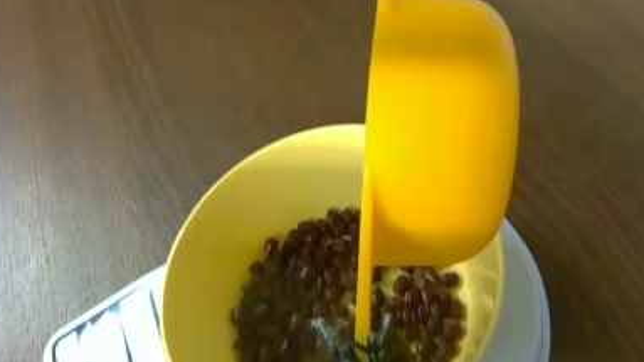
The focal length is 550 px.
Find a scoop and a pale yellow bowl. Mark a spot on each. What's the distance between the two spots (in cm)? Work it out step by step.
Scoop: at (443, 86), depth ≈ 10.2 cm
Pale yellow bowl: at (298, 179), depth ≈ 23.2 cm
Offset in the image plane ≈ 5.1 cm
Depth offset = 23.2 − 10.2 = 13.0 cm
Distance = √(offset in the image plane² + depth offset²) = √(5.1² + 13.0²) = 14.0 cm
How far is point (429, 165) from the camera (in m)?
0.101
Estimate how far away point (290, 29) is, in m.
0.402
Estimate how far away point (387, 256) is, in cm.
10.7
